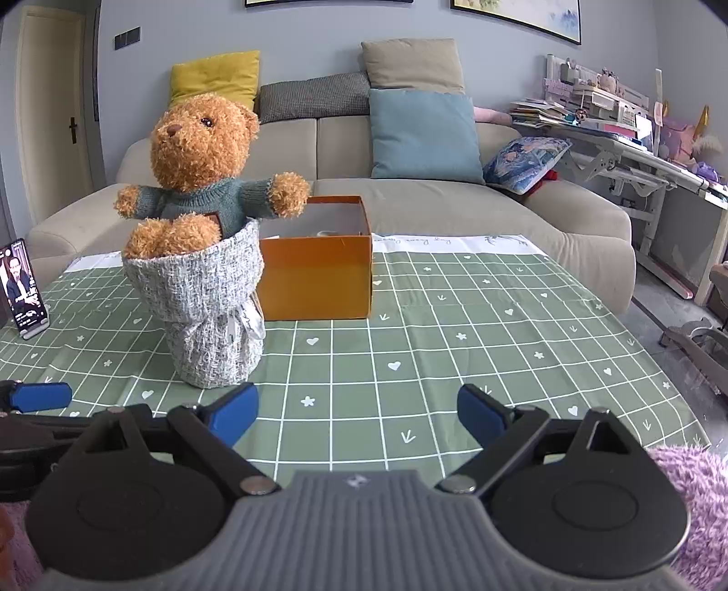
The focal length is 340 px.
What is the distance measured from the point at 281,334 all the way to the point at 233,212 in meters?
0.178

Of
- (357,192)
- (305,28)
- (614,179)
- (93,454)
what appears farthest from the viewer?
(614,179)

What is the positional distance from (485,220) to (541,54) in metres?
1.276

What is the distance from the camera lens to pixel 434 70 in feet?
3.975

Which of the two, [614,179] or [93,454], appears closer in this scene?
[93,454]

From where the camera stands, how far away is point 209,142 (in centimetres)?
26.6

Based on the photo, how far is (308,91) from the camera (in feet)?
4.043

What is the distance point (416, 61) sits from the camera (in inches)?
46.94

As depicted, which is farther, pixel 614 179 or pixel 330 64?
pixel 614 179

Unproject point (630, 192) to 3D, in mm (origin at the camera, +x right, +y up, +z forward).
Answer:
(1610, 676, 1468)

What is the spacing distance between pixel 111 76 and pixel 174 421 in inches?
80.73

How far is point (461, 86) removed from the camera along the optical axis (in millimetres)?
1255

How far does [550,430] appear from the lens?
0.083 m

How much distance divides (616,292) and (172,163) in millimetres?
1155

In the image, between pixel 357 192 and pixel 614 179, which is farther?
pixel 614 179

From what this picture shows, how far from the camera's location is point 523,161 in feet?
3.472

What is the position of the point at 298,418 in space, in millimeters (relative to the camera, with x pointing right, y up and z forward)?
(-58, -107, 311)

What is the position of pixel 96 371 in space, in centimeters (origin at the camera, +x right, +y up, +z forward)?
(-34.3, -8.5, 34.1)

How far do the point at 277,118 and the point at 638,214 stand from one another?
2075mm

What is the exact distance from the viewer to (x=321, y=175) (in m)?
1.306

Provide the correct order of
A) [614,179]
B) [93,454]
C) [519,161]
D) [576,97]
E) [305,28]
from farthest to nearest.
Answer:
[614,179] > [576,97] > [305,28] > [519,161] > [93,454]

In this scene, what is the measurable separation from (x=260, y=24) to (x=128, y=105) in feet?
2.579

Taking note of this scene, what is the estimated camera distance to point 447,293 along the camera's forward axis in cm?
51.2
